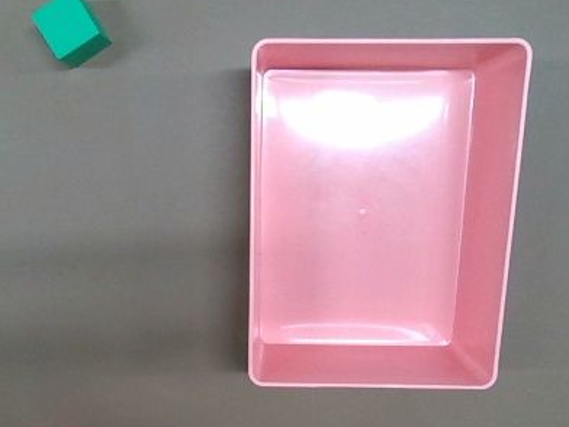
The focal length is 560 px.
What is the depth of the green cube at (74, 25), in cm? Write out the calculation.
Physical size ~ 5.2 cm
Edge pixels: (48, 43), (93, 13)
Size in the image = sqrt((93 - 48)**2 + (43 - 13)**2) = 54 px
Distance from the camera = focal length * physical size / size in the image = 560 * 5.2 / 54 = 53.9 cm
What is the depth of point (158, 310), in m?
0.65
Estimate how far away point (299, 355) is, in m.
0.62
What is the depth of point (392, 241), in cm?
62.0
